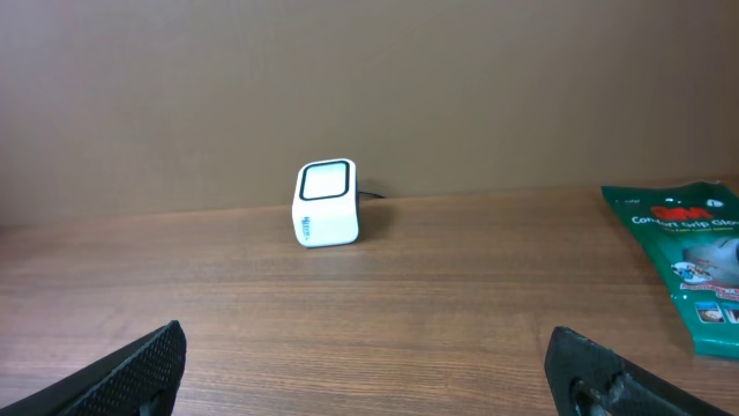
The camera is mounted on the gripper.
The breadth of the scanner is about 9.0 cm.
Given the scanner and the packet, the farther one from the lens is the scanner.
